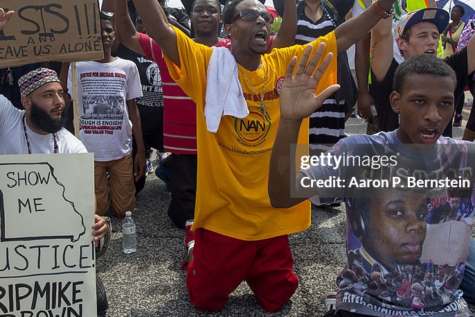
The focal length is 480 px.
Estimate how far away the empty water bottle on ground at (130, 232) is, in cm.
399.0
